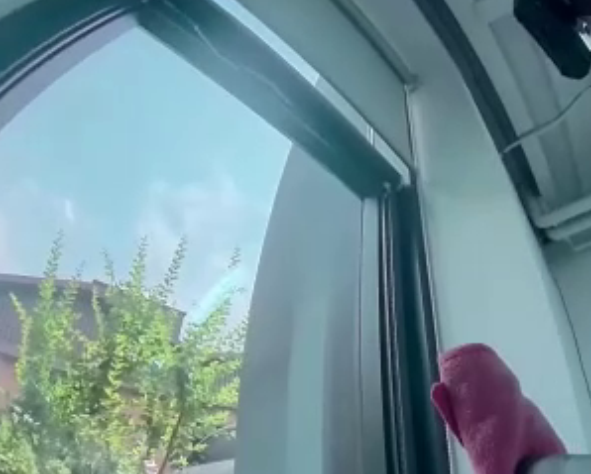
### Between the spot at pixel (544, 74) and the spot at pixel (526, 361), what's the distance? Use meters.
Around 1.66 m.

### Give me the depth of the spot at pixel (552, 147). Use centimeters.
Around 146 cm.

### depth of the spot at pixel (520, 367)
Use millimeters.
Around 332 mm.

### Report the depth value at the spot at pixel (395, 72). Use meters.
Around 1.17 m.

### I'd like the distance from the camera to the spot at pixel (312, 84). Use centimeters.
Around 67 cm.

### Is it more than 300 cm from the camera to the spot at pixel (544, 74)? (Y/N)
N.

